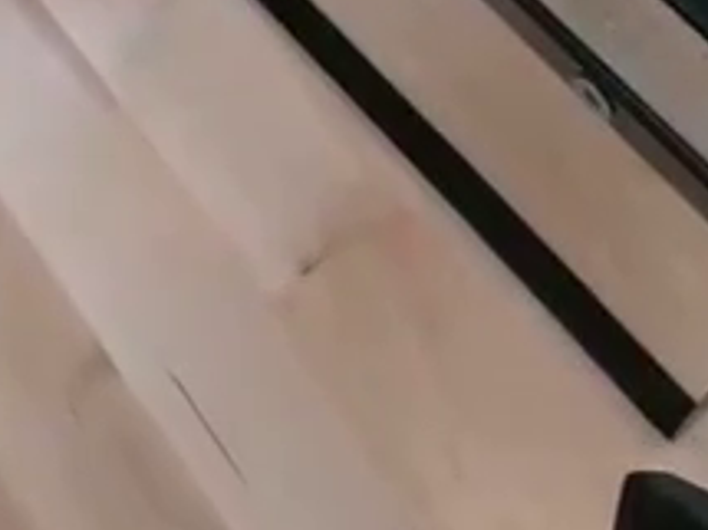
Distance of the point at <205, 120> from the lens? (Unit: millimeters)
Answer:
The point at <205, 120> sits about 316 millimeters away.
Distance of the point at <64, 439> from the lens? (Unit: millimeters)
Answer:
The point at <64, 439> sits about 297 millimeters away.
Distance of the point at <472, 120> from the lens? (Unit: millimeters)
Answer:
The point at <472, 120> sits about 302 millimeters away.
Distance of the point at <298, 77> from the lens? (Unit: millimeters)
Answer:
The point at <298, 77> sits about 315 millimeters away.
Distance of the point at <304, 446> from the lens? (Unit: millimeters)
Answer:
The point at <304, 446> sits about 285 millimeters away.
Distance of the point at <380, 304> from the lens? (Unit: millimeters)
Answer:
The point at <380, 304> sits about 292 millimeters away.
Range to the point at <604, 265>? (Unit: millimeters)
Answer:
Close to 285 millimeters.
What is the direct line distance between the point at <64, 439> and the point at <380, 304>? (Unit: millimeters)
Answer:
Approximately 98 millimeters.
